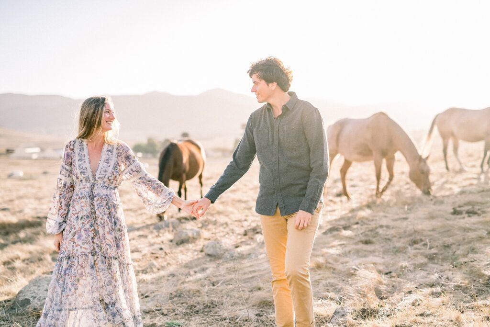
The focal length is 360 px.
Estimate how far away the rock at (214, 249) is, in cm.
564.8
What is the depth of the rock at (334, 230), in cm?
643.0
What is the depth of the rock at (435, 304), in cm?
327.3
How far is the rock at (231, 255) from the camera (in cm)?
544.5
